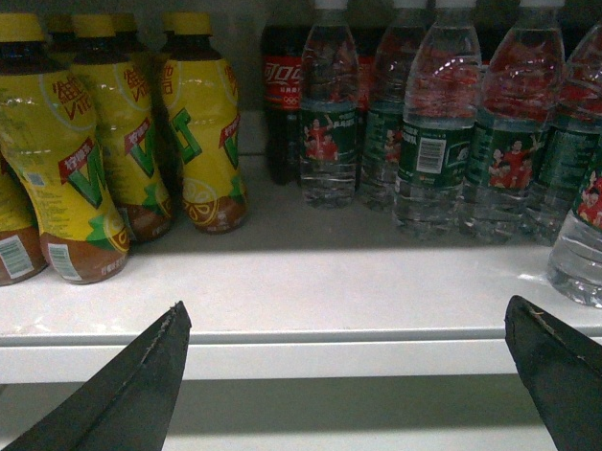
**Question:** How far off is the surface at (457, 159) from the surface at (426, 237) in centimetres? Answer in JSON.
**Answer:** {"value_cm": 8.7}

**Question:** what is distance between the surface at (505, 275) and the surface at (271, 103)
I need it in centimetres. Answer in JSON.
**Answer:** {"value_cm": 31.7}

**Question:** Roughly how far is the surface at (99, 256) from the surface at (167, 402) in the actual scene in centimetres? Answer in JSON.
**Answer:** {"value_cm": 27.3}

